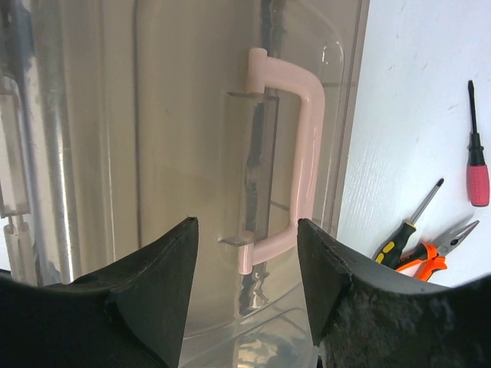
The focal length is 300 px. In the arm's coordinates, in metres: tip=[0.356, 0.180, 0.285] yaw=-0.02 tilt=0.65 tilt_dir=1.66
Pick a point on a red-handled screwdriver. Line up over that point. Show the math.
Red-handled screwdriver: pixel (478, 176)
Going straight down, the gripper lands at: (263, 153)
Gap right in the picture ≈ 0.278 m
Gap up in the picture ≈ -0.025 m
Picture right, in the arm's axes = (cos(yaw), sin(yaw)) = (cos(-0.02), sin(-0.02)) = (1.000, -0.020)
Picture up, in the arm's axes = (-sin(yaw), cos(yaw)) = (0.020, 1.000)
Move = gap right · picture right + gap up · picture up = 0.278 · (1.000, -0.020) + (-0.025) · (0.020, 1.000) = (0.278, -0.031) m
Target = tip + move = (0.356, 0.180) + (0.278, -0.031) = (0.634, 0.149) m
Length of the move = √(0.278² + (-0.031)²) = 0.280 m
Lined up already (within 0.02 m)? 0.280 ≥ 0.02, so no
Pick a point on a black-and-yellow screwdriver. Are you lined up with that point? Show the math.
Black-and-yellow screwdriver: pixel (387, 256)
Going straight down, the gripper lands at: (263, 153)
Gap right in the picture ≈ 0.175 m
Gap up in the picture ≈ -0.140 m
Picture right, in the arm's axes = (cos(yaw), sin(yaw)) = (cos(-0.02), sin(-0.02)) = (1.000, -0.020)
Picture up, in the arm's axes = (-sin(yaw), cos(yaw)) = (0.020, 1.000)
Move = gap right · picture right + gap up · picture up = 0.175 · (1.000, -0.020) + (-0.140) · (0.020, 1.000) = (0.172, -0.144) m
Target = tip + move = (0.356, 0.180) + (0.172, -0.144) = (0.528, 0.036) m
Length of the move = √(0.172² + (-0.144)²) = 0.224 m
Lined up (within 0.02 m)? 0.224 ≥ 0.02, so no
